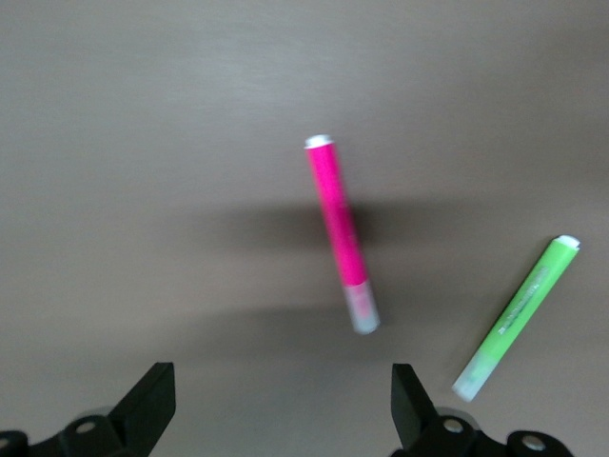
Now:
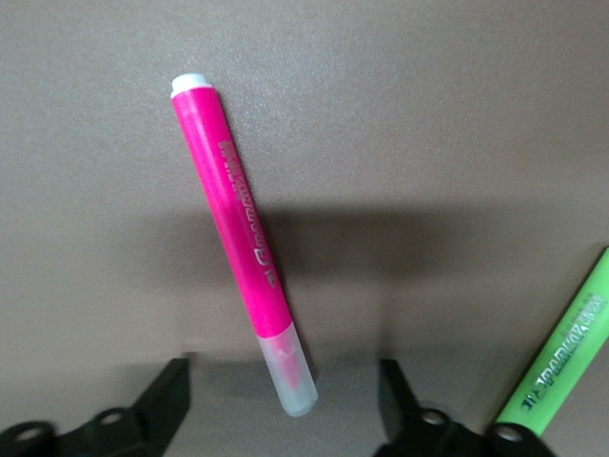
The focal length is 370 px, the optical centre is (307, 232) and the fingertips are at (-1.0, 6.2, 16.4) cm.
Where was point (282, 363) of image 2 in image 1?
[358, 302]
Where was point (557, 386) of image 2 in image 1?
[520, 318]
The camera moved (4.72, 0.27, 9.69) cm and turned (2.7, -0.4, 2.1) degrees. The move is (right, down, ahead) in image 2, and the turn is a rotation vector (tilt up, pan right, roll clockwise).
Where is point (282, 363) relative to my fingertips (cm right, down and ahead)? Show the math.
Same point in image 1: (358, 302)
Lens distortion: small
Without the rotation = (358, 302) rotated by (-2.7, 0.4, -2.1) degrees = (364, 318)
Parallax in x = 364 - 282 = 82 px
Pixels from centre = 364 - 307 = 57 px
Depth = (focal length * move right - pixels from centre * move ahead) / parallax = (370 * 4.72 - 57 * 9.69) / 82 = (1746.4 - 552.33) / 82 = 1194.07 / 82 = 14.6 cm
Right of the camera = (x - centre x) * depth / focal length = (282 - 307) * 14.6 / 370 = -1.0 cm
Down from the camera = (y - centre y) * depth / focal length = (363 - 232) * 14.6 / 370 = 5.2 cm
Offset = (right, down, depth) - fingertips = (-1.0, 5.2, 14.6) - (-1.0, 6.2, 16.4) = (0.0, -1.0, -1.8) cm
If I closed now, would that point be between the fingertips? maybe
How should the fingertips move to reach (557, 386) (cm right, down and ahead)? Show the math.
Same point in image 1: (520, 318)
Lens distortion: small
Without the rotation = (520, 318) rotated by (-2.7, 0.4, -2.1) degrees = (529, 329)
Parallax in y = 329 - 386 = -57 px
Pixels from centre = 329 - 232 = 97 px
Depth = (focal length * move down - pixels from centre * move ahead) / parallax = (370 * 0.27 - 97 * 9.69) / (-57) = (99.9 - 939.93) / (-57) = -840.03 / (-57) = 14.7 cm
Right of the camera = (x - centre x) * depth / focal length = (557 - 307) * 14.7 / 370 = 9.9 cm
Down from the camera = (y - centre y) * depth / focal length = (386 - 232) * 14.7 / 370 = 6.1 cm
Offset = (right, down, depth) - fingertips = (9.9, 6.1, 14.7) - (-1.0, 6.2, 16.4) = (10.9, -0.1, -1.7) cm
If I closed now, would that point be between the fingertips? no
